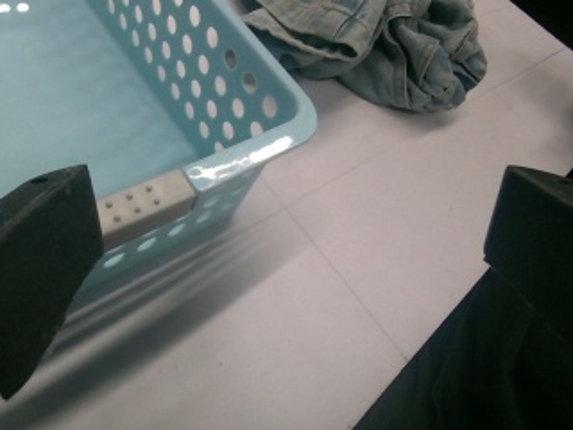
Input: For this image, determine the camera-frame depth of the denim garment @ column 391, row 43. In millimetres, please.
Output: Around 298 millimetres.
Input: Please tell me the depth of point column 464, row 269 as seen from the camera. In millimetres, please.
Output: Around 260 millimetres.
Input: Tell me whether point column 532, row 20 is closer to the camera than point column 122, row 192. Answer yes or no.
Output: No.
